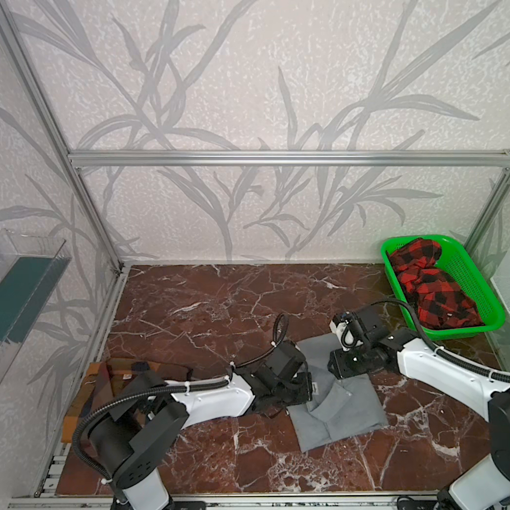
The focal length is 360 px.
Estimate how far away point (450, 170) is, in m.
1.030
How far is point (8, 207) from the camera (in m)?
0.788
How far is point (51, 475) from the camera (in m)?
0.844
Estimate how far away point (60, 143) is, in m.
0.916
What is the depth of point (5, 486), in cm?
77.8
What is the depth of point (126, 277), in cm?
122.8
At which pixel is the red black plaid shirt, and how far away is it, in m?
(437, 301), 1.062 m
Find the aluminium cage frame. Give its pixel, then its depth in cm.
(78, 159), 96.2 cm
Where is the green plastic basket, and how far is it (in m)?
(456, 261), 1.177 m
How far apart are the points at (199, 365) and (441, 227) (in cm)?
89.1
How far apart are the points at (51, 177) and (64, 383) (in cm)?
54.9
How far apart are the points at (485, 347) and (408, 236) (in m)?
0.416
